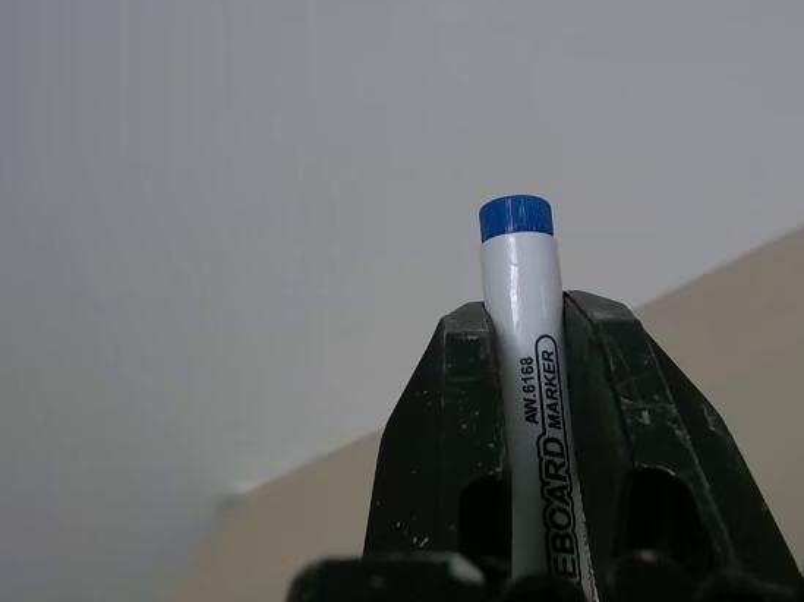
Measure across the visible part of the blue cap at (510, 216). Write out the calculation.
True size ≈ 1.3 cm
Edges: (481, 219), (551, 213)
Size in pixels = √((551 − 481)² + (219 − 213)²) = 70 px
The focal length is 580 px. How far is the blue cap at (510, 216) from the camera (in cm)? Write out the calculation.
Distance from the camera = focal length × true size / size in pixels = 580 × 1.3 / 70 = 10.8 cm
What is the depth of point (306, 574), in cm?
5.1
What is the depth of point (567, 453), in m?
0.083
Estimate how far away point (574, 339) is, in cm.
8.8
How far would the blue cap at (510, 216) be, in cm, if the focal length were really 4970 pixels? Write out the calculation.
Distance from the camera = focal length × true size / size in pixels = 4970 × 1.3 / 70 = 92.3 cm
